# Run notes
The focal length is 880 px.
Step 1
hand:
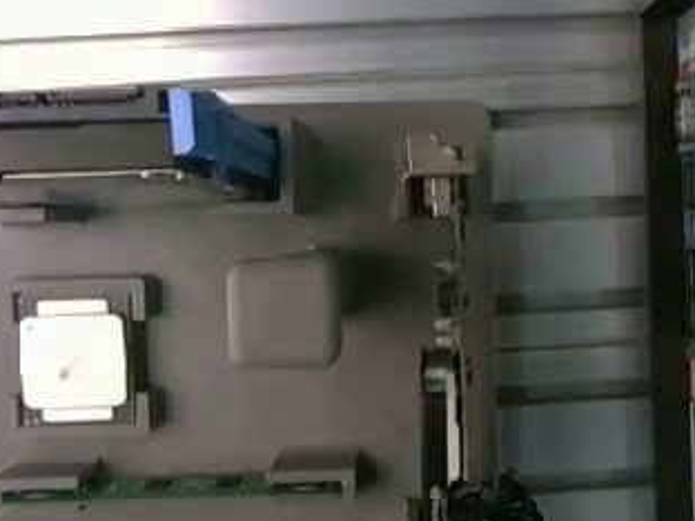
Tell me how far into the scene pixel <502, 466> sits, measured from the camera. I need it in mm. 378 mm.
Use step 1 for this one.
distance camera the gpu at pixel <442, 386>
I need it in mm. 299 mm.
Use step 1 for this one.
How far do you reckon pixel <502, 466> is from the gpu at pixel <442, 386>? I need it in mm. 99 mm.
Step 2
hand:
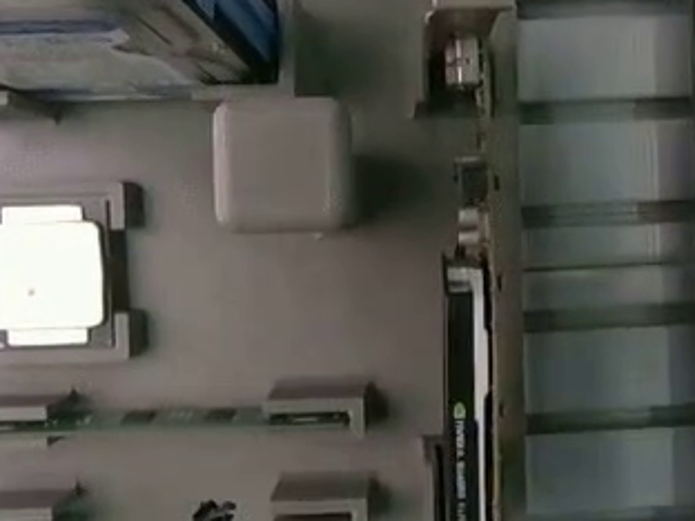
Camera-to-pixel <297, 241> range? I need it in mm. 333 mm.
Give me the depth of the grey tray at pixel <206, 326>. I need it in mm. 337 mm.
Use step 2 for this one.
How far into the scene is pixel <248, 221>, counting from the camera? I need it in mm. 193 mm.
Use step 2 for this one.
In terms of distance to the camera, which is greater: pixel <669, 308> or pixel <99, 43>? Pixel <669, 308>.
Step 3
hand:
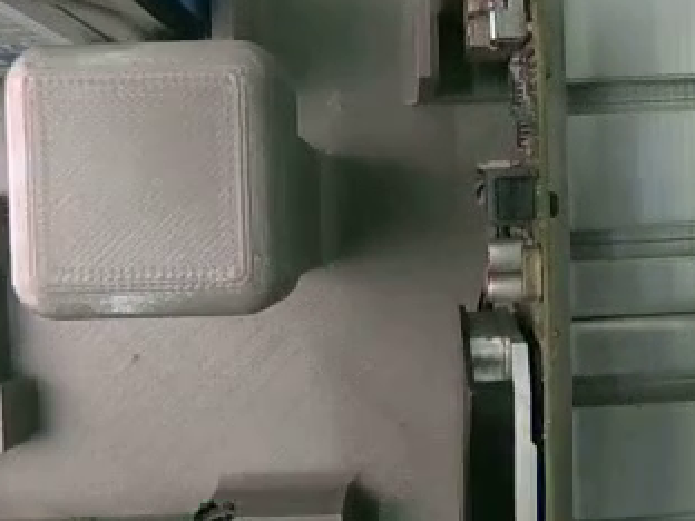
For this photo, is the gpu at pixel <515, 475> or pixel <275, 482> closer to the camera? The gpu at pixel <515, 475>.
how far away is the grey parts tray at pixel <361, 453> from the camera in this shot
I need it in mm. 234 mm.
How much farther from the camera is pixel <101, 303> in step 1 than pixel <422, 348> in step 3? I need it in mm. 137 mm.
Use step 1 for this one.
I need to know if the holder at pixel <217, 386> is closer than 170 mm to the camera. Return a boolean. False
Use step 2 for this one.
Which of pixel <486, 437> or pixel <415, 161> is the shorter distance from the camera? Pixel <486, 437>.
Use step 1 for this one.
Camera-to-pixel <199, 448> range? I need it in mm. 382 mm.
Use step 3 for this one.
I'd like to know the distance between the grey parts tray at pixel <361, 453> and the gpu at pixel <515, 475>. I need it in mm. 85 mm.
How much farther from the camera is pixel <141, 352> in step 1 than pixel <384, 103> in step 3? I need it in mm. 147 mm.
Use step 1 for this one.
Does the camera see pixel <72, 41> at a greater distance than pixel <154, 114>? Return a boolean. True
